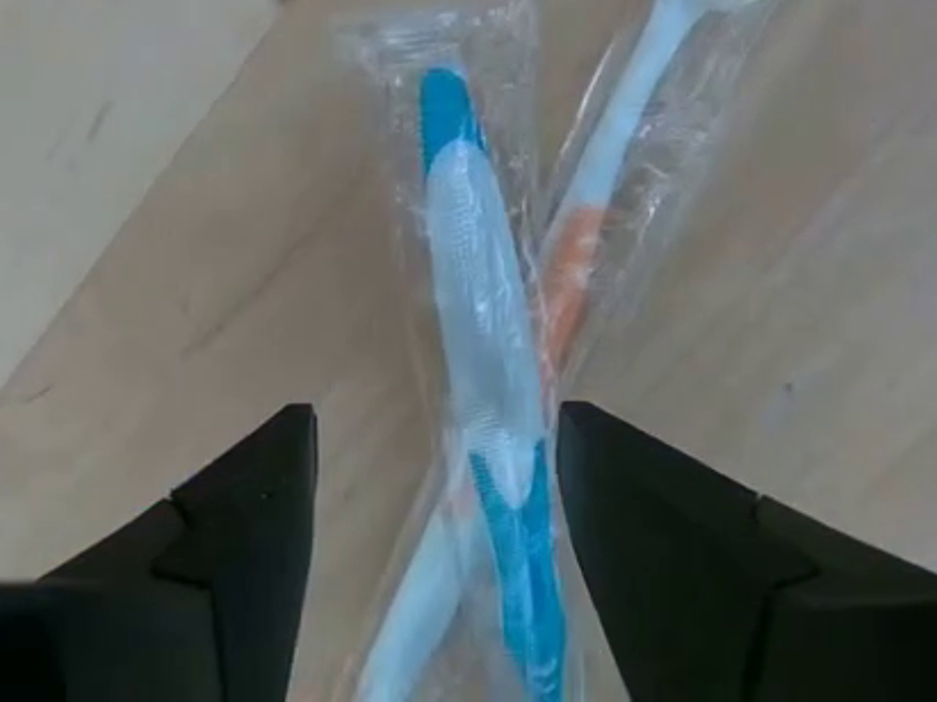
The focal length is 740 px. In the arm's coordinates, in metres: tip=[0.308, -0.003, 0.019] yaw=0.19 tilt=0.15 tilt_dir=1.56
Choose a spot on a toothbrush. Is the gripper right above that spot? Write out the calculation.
Toothbrush: pixel (482, 301)
Spot straight below the gripper: (414, 371)
Offset right in the image: about 0.009 m
Offset up in the image: about 0.017 m
Image right, in the arm's axes = (cos(yaw), sin(yaw)) = (cos(0.19), sin(0.19)) = (0.982, 0.189)
Image up, in the arm's axes = (-sin(yaw), cos(yaw)) = (-0.189, 0.982)
Move = offset right * image right + offset up * image up = 0.009 * (0.982, 0.189) + 0.017 * (-0.189, 0.982) = (0.006, 0.018) m
Target = tip + move = (0.308, -0.003) + (0.006, 0.018) = (0.314, 0.015) m
Length of the move = sqrt(0.006^2 + 0.018^2) = 0.019 m
Lined up (within 0.02 m)? 0.019 < 0.02, so yes
